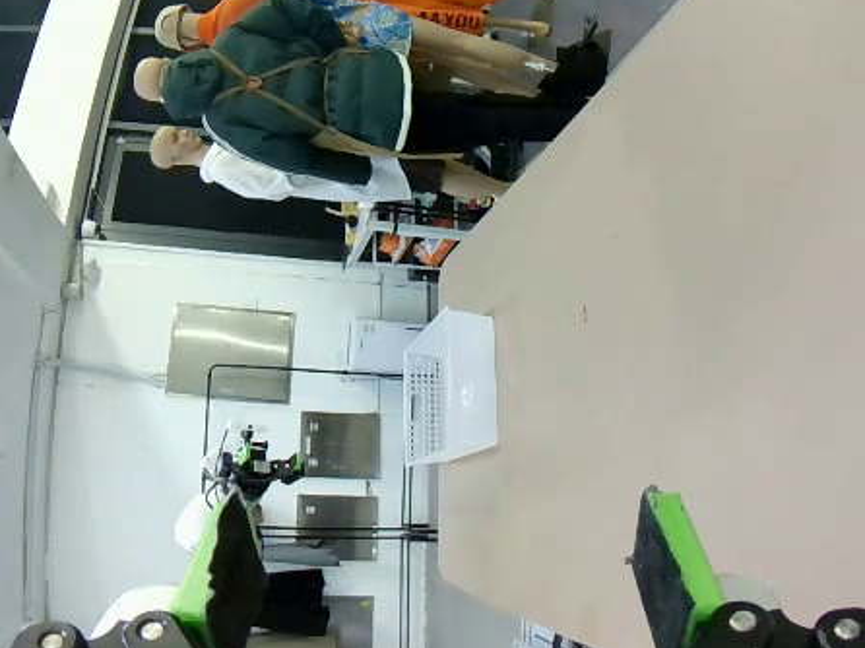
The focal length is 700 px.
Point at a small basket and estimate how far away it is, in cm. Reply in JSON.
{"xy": [447, 361], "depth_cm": 111.2}
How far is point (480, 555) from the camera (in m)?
1.005
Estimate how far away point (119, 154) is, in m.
4.356
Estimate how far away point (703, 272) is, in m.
0.550
